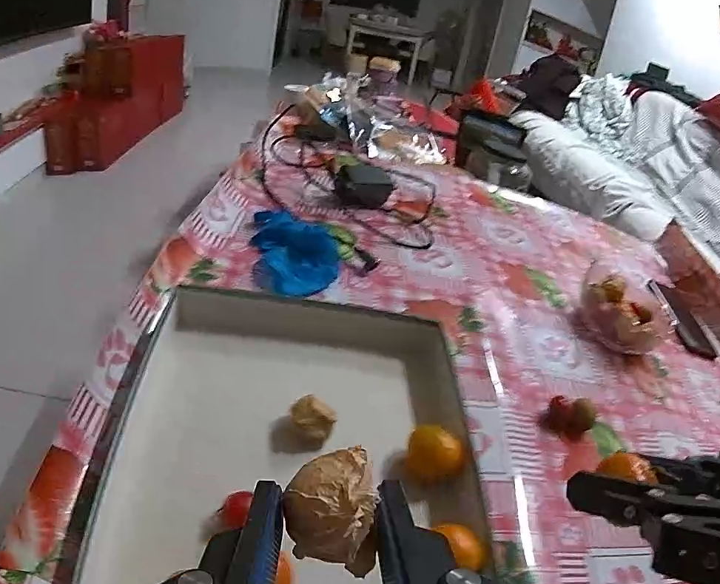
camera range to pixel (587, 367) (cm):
41
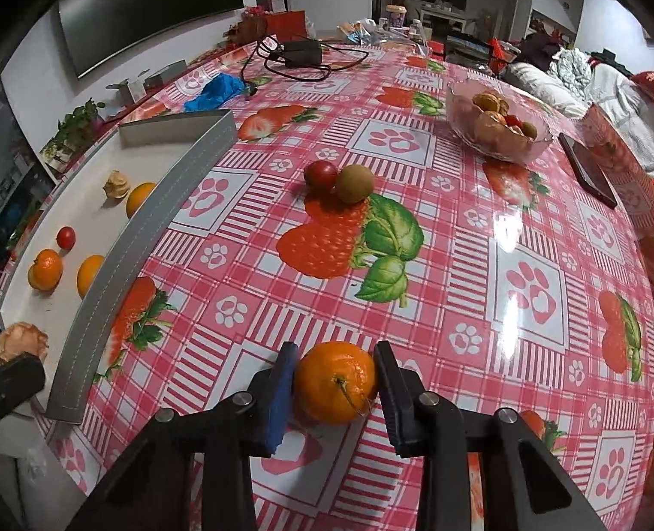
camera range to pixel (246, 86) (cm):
33
